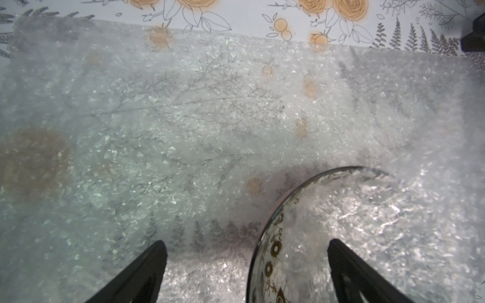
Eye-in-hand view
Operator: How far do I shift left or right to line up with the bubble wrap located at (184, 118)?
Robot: 1.9 in left.
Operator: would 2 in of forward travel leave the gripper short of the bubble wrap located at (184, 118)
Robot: Yes.
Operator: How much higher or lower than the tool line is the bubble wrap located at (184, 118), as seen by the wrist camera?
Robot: 1.9 in up.
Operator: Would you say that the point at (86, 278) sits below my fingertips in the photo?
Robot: Yes.
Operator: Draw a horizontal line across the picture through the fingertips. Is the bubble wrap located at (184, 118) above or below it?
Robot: Above.
